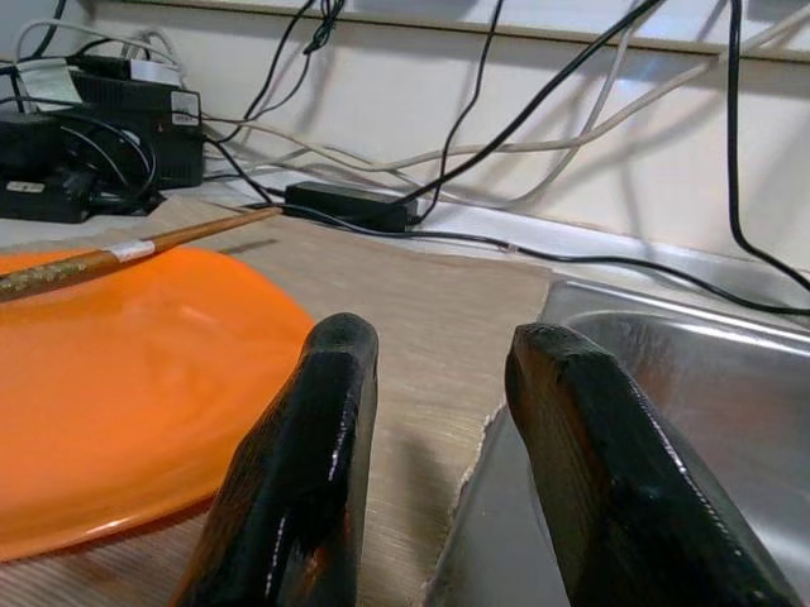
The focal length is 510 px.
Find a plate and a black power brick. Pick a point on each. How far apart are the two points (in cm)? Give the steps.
Plate: at (139, 372), depth ≈ 19.9 cm
Black power brick: at (361, 208), depth ≈ 51.9 cm
Difference across the image ≈ 13.6 cm
Depth difference = 51.9 - 19.9 = 32.0 cm
Straight-line distance = √(difference across the image² + depth difference²) = √(13.6² + 32.0²) = 34.8 cm
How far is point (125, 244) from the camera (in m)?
0.298
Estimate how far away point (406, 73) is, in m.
0.529
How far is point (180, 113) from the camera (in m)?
0.574
